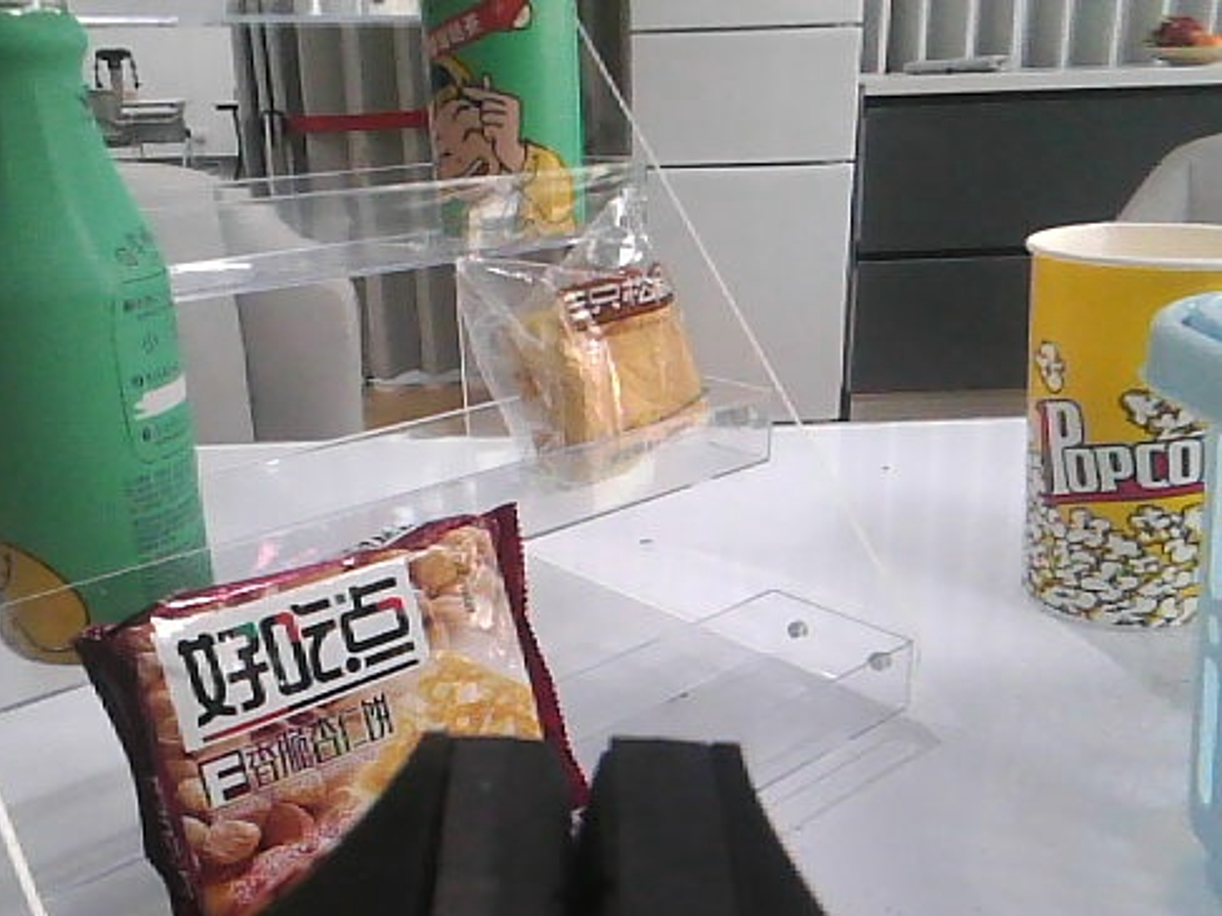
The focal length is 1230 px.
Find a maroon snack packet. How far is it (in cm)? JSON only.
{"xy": [317, 729], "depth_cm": 35.4}
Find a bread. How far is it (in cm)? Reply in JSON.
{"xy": [593, 365], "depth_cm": 48.2}
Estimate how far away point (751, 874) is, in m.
0.09
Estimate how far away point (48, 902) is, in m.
0.42
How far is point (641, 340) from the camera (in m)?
0.50
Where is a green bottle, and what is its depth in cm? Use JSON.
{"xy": [56, 330], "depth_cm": 33.3}
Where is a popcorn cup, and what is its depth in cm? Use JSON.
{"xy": [1132, 415], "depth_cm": 55.0}
